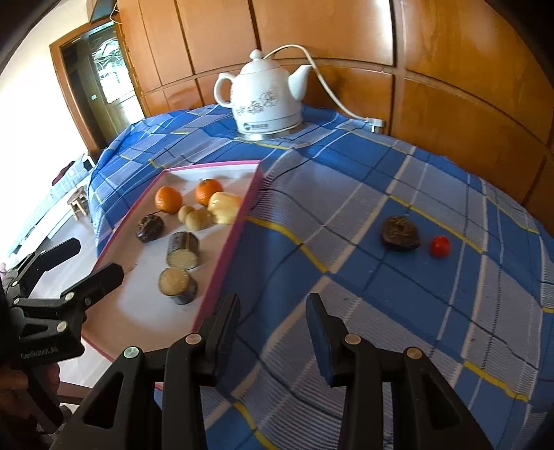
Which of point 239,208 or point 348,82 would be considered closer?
point 239,208

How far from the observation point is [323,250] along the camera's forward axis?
22.1 centimetres

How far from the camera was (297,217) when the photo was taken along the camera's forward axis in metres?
0.237

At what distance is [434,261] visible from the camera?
19.4 cm

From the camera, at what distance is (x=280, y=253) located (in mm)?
204

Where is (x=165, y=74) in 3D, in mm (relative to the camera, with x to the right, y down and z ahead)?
(-544, -854, 727)

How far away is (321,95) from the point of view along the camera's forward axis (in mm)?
445

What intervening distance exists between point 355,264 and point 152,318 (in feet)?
0.731

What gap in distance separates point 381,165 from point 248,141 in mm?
274

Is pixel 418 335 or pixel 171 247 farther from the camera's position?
pixel 171 247

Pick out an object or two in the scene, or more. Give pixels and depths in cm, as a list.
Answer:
- white ceramic kettle (265,100): 34.3 cm
- small red fruit (440,246): 18.7 cm
- pink-rimmed white tray (222,256): 19.8 cm
- dark fruit (401,233): 19.9 cm

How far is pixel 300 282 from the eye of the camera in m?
0.188

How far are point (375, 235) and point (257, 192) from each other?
164 millimetres

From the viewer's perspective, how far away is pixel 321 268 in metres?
0.208

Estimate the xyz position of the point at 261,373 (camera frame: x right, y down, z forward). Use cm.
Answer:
(-0.9, 10.8, 15.1)

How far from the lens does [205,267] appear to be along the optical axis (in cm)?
22.3

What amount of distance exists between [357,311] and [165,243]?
24.1 cm
